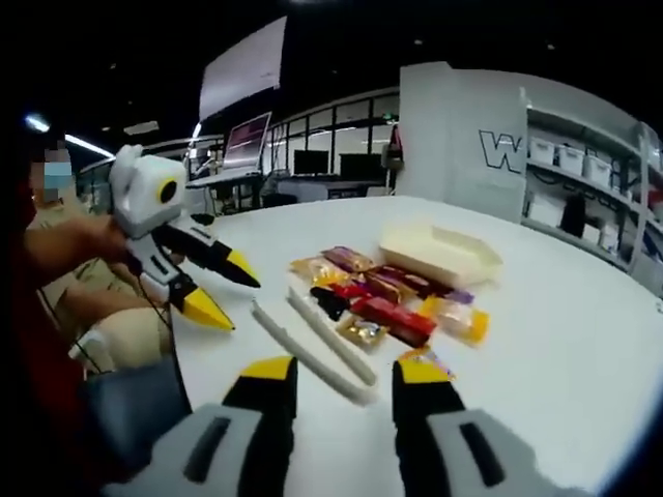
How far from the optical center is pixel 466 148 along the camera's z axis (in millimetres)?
2049

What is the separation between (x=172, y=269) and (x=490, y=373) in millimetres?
293

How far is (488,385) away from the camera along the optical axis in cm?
12.1

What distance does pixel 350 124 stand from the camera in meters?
3.535

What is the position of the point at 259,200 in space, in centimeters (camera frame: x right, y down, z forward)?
(-38.2, -28.2, 92.2)

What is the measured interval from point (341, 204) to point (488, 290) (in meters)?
0.657

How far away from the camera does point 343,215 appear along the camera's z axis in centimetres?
62.0

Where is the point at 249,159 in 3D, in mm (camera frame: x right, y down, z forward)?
(-360, -393, 719)

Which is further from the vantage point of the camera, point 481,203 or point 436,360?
point 481,203

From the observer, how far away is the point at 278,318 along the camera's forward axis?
20.0 cm

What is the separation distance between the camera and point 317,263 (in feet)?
0.905

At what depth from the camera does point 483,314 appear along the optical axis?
0.595 ft

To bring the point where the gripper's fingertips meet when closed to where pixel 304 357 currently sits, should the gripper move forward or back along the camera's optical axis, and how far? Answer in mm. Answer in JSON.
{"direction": "forward", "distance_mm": 30}

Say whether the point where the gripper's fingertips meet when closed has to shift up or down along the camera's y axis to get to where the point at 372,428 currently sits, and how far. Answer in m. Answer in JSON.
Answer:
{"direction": "down", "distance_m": 0.047}

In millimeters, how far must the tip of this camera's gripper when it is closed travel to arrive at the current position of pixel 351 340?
49

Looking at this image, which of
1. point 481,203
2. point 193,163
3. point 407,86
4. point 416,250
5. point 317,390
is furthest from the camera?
point 193,163

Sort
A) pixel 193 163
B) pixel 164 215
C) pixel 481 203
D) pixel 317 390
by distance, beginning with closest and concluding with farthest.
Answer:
pixel 317 390 → pixel 164 215 → pixel 481 203 → pixel 193 163

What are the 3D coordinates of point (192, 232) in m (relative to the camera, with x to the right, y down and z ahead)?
(-0.161, -0.031, 0.191)

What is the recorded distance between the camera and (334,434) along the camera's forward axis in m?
0.099

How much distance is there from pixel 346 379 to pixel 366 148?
13.160 ft

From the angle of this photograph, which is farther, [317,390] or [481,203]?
[481,203]

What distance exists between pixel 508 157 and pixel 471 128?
1.838 ft

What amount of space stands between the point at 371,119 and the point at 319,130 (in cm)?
133.0

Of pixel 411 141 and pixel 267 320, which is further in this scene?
pixel 411 141

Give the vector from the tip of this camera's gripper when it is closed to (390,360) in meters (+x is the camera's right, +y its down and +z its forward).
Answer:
(0.026, 0.023, 0.028)

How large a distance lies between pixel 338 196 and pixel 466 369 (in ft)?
7.688

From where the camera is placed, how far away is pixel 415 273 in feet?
0.858
